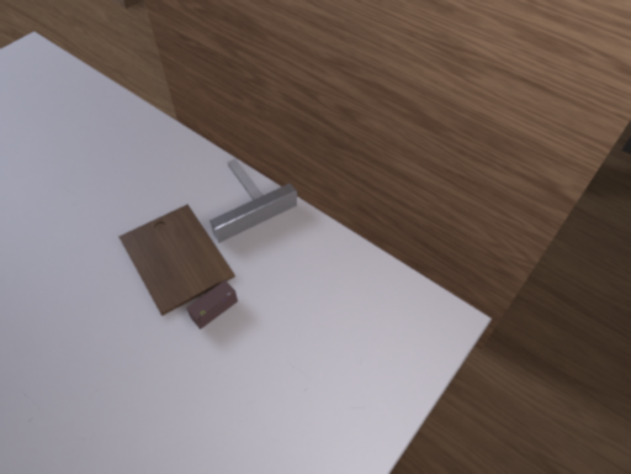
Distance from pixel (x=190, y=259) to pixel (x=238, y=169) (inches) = 7.5
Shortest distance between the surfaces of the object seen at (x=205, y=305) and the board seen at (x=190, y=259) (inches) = 0.6
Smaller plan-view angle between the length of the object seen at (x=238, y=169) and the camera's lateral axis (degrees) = 57
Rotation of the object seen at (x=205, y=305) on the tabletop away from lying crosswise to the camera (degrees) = 42
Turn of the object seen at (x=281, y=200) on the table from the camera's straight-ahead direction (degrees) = 58
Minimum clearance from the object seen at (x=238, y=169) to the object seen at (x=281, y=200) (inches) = 0.3
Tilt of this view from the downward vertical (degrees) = 35
